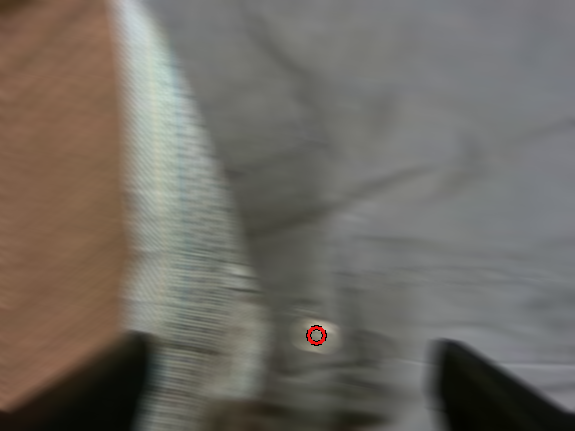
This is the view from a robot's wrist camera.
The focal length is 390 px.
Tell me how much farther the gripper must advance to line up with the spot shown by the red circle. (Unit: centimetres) ~7.1 cm.
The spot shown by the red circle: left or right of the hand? Right.
